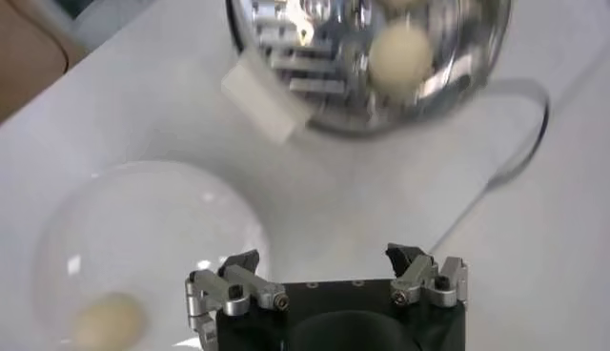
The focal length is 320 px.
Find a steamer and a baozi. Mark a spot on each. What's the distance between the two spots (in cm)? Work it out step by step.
Steamer: at (287, 48), depth ≈ 34.6 cm
Baozi: at (399, 55), depth ≈ 35.6 cm
Difference in the image plane ≈ 12.7 cm
Depth difference = 35.6 - 34.6 = 1.0 cm
Distance = √(difference in the image plane² + depth difference²) = √(12.7² + 1.0²) = 12.7 cm
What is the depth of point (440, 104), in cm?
36.3
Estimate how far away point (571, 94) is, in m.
0.624
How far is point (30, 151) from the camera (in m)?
0.412
